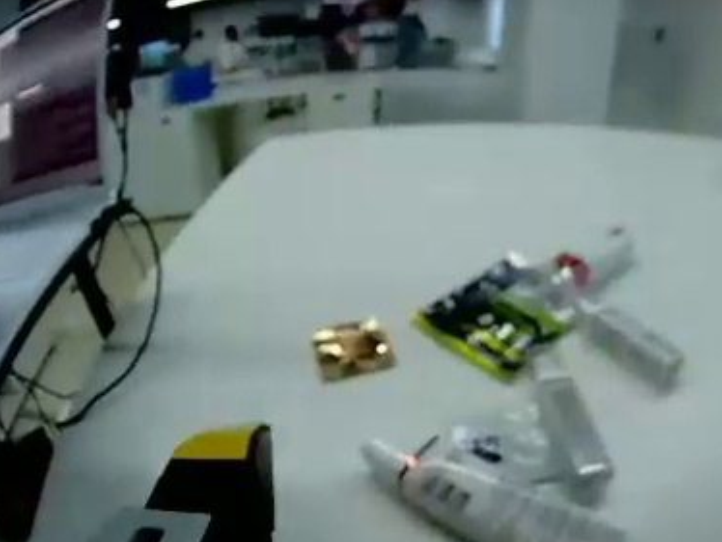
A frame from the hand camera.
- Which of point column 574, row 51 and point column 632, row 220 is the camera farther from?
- Point column 574, row 51
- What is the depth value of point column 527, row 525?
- 17.5 centimetres
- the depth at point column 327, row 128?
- 229.8 centimetres
